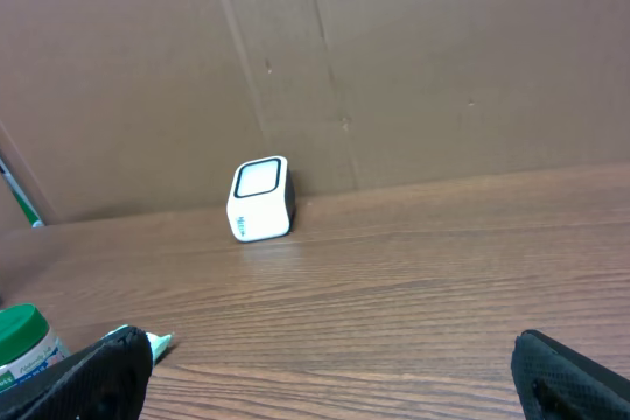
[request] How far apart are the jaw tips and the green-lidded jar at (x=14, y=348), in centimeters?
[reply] About 37.6 centimeters.
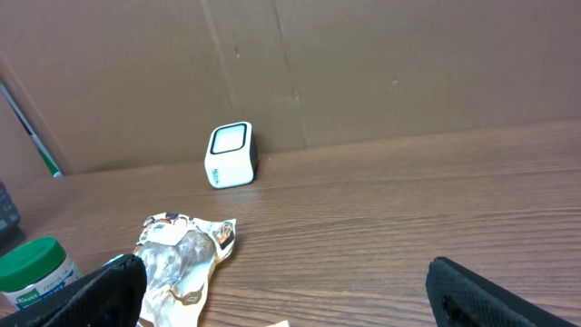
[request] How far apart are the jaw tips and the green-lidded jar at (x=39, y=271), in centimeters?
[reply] About 37.5 centimeters.
